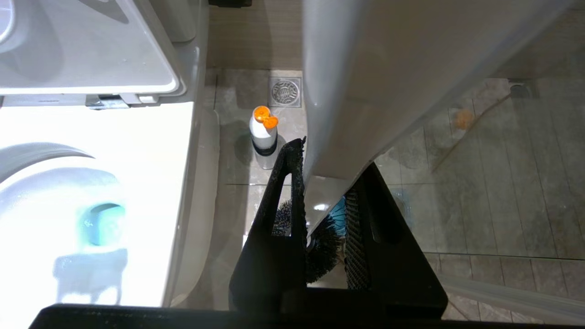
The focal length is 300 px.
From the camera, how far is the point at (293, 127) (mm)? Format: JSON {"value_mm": 905}
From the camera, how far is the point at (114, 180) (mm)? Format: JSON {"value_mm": 517}
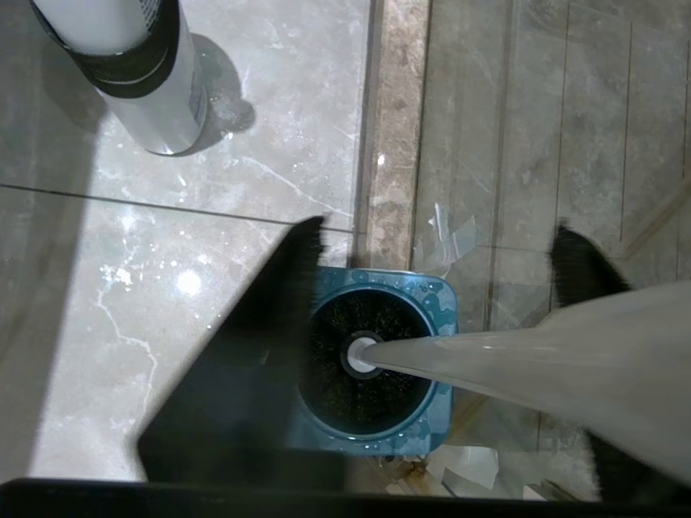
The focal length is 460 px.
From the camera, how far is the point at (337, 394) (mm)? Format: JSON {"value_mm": 267}
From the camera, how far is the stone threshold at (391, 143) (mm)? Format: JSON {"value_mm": 416}
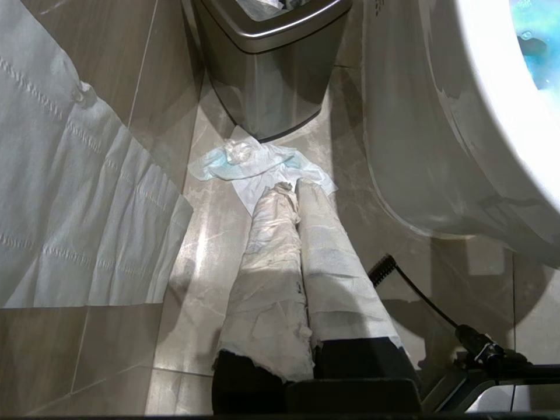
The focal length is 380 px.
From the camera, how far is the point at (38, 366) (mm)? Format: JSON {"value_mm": 323}
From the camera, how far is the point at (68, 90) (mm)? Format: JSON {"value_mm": 165}
